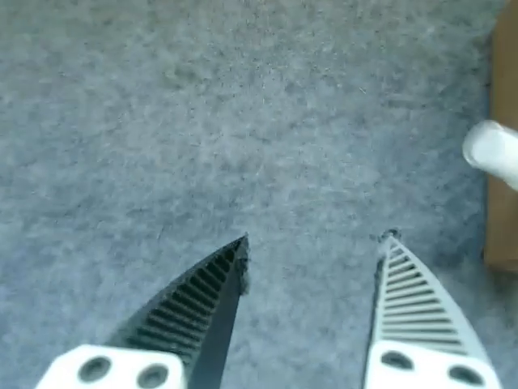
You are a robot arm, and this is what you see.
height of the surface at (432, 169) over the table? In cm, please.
Its height is 0.0 centimeters.
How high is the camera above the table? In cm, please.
It's 20.3 centimeters up.
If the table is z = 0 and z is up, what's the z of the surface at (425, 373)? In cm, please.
Its height is 12.3 centimeters.
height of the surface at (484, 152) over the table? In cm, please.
It's 6.4 centimeters up.
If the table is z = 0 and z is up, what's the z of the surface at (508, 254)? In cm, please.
It's 2.5 centimeters up.
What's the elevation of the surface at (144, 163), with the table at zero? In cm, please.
Its height is 0.0 centimeters.
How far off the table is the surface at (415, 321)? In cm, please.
Its height is 10.8 centimeters.
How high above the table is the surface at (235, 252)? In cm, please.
It's 7.9 centimeters up.
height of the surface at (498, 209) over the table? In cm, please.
Its height is 1.5 centimeters.
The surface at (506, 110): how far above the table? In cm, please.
It's 2.0 centimeters up.
